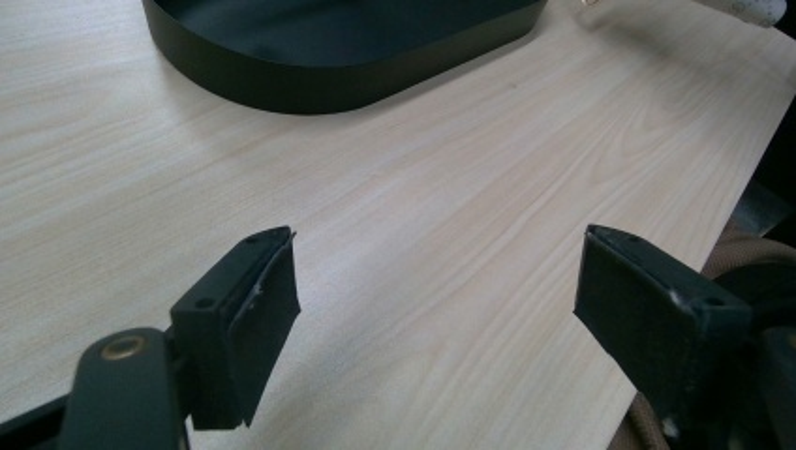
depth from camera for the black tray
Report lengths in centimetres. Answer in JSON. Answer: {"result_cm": 22.5}
